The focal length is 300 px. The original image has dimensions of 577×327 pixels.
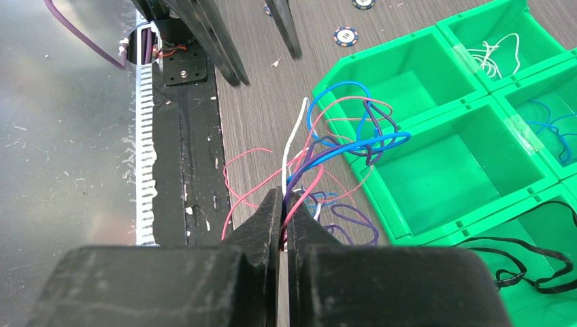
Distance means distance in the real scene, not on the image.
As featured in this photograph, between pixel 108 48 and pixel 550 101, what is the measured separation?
708 mm

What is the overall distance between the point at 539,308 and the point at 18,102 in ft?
2.533

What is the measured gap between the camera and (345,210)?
390mm

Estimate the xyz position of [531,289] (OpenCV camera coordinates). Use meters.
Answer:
(0.283, 0.146, 0.342)

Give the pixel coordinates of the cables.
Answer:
(320, 153)

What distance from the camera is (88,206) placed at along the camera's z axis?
40.5 cm

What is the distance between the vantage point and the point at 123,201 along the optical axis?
40.5 cm

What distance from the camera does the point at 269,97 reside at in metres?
0.456

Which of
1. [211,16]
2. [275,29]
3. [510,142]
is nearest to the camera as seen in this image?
[211,16]

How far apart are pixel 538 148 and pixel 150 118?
20.01 inches

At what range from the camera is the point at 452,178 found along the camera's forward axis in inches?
15.52

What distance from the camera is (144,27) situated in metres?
0.517

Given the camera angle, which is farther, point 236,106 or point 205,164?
point 236,106

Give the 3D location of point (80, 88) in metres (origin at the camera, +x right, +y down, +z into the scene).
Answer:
(-0.342, -0.123, 0.476)

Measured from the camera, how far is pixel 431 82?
425 millimetres

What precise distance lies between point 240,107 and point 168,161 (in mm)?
133

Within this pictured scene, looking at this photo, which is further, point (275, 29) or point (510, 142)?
point (275, 29)

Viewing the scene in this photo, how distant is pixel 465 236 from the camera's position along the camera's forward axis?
0.296 meters
